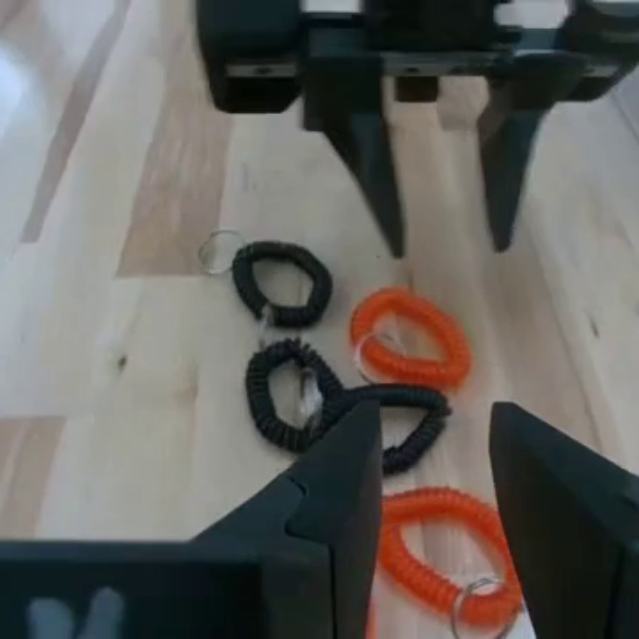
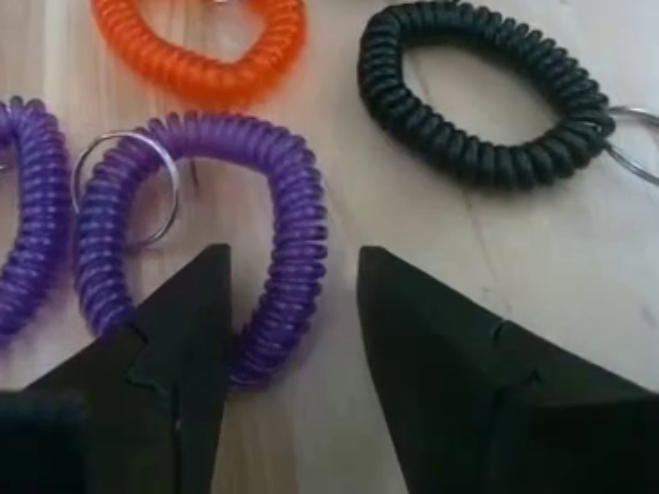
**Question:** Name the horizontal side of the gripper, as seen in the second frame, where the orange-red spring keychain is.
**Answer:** left

